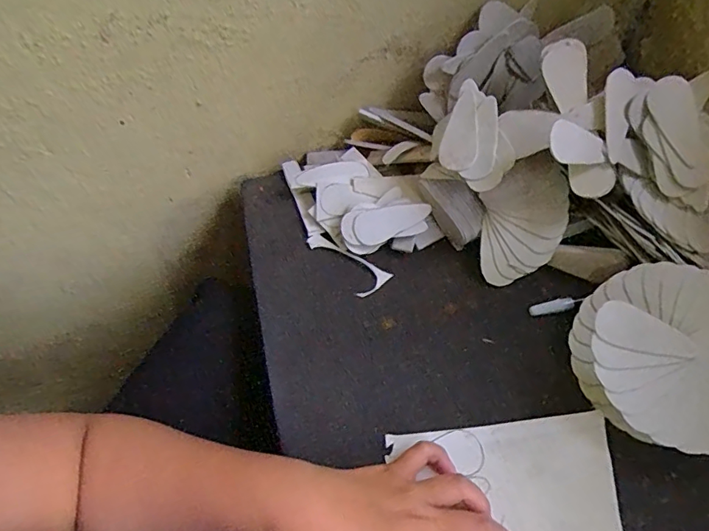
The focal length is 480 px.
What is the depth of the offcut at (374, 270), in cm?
44.7
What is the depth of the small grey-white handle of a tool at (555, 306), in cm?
41.7
